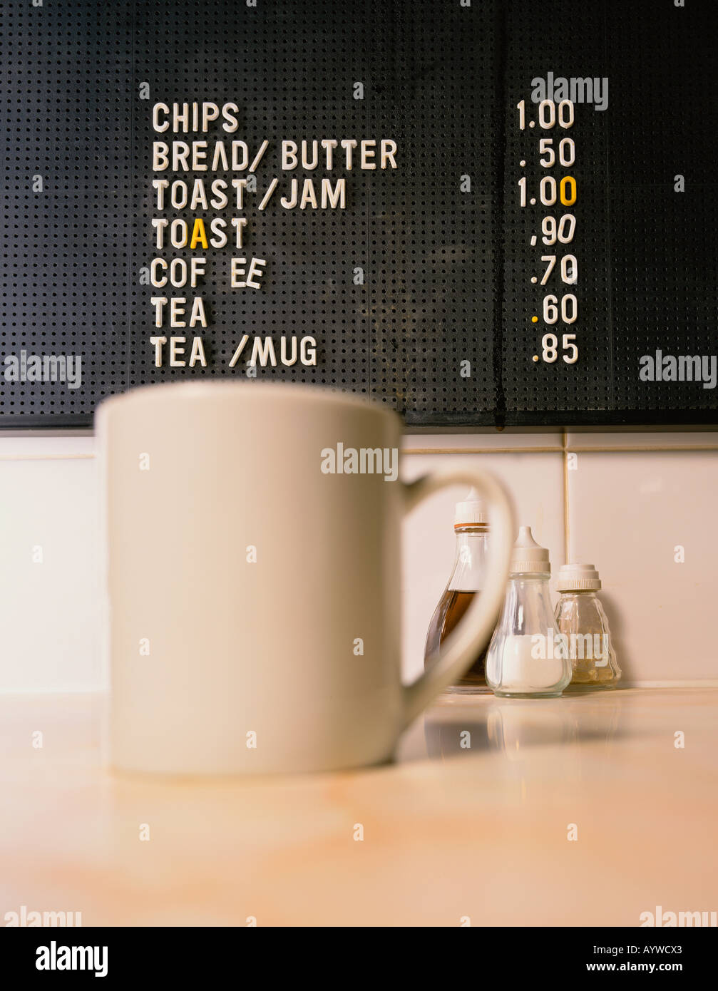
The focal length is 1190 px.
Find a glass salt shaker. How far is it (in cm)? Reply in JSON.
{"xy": [527, 632], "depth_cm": 87.9}
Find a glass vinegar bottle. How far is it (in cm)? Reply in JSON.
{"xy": [462, 589], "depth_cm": 95.7}
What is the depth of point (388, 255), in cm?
106.0
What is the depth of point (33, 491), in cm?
106.7
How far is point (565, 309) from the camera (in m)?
1.055
